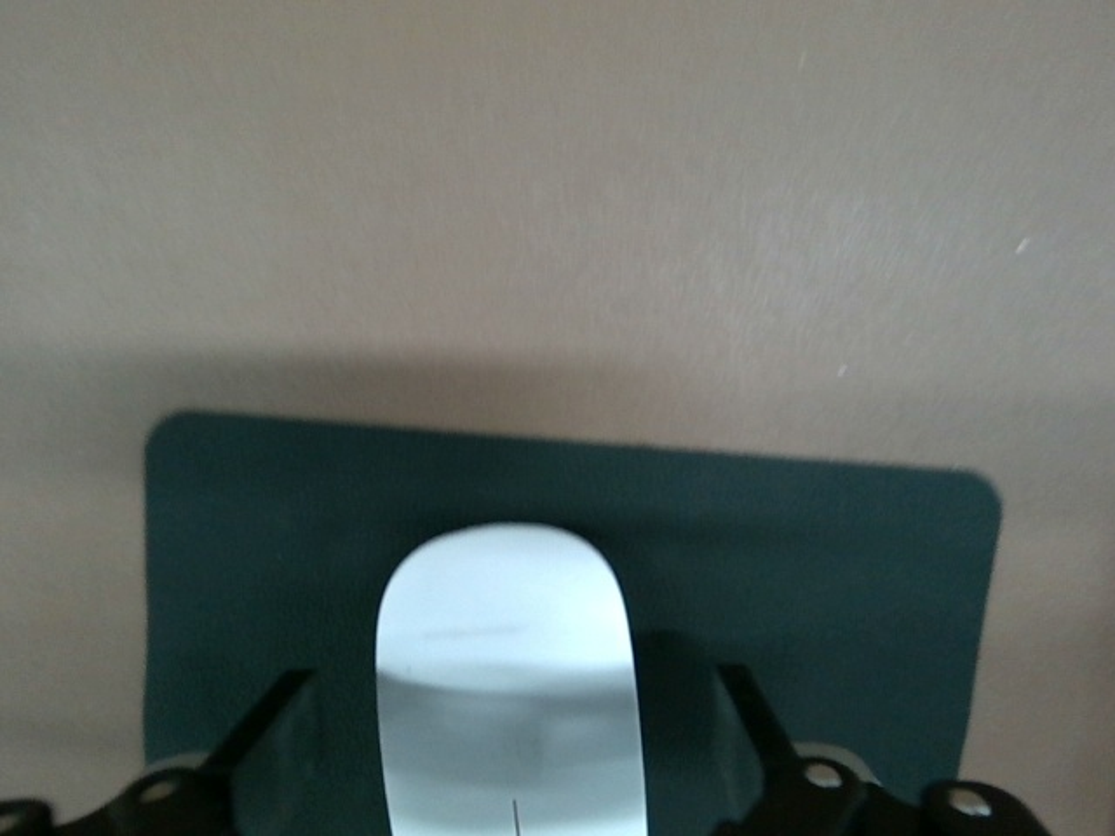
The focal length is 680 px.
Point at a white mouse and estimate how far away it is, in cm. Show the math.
Position in the image: (506, 660)
Edges: (377, 688), (635, 677)
Span in pixels = sqrt((635 - 377)^2 + (688 - 677)^2) = 258 px
True span ≈ 5.8 cm
Depth = focal length * true span / span in pixels = 680 * 5.8 / 258 = 15.3 cm
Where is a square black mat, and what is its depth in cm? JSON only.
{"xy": [837, 575], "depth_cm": 16.8}
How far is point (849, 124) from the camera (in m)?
0.154
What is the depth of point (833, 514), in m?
0.166
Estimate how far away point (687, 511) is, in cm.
16.6
